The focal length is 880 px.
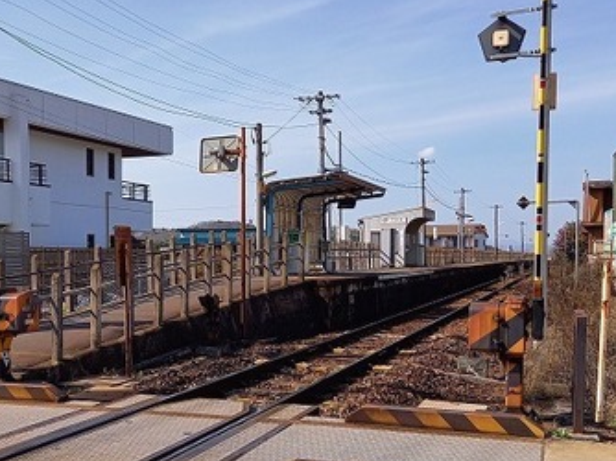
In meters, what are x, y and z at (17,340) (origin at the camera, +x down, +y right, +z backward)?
(1.76, -4.67, -13.93)

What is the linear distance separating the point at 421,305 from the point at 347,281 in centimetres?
923

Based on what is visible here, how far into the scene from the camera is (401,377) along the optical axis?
1337 centimetres

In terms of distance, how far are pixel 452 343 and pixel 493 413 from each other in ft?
37.8

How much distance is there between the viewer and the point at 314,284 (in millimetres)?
22808

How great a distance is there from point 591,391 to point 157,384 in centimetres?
543

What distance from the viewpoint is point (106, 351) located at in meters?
12.9

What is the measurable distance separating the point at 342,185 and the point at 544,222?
62.1 ft

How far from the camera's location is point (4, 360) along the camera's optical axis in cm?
1007

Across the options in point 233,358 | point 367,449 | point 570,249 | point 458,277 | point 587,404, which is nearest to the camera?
point 367,449

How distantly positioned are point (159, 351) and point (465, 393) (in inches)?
203

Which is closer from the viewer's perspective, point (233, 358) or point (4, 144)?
point (233, 358)

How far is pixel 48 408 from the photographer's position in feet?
27.6

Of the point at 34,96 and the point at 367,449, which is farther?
the point at 34,96

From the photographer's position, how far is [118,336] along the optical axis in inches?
541

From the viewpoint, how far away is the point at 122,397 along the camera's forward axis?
365 inches

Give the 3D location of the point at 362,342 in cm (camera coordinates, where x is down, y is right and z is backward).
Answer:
(245, 119, -1921)

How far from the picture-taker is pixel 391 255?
45.0 m

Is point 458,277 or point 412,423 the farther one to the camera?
point 458,277

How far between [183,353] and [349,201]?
19.3m

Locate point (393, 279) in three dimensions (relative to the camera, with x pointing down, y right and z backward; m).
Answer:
(1.63, 2.82, -29.12)

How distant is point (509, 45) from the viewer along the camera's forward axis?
11.2 metres

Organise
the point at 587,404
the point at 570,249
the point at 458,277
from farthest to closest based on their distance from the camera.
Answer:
the point at 458,277 > the point at 570,249 > the point at 587,404
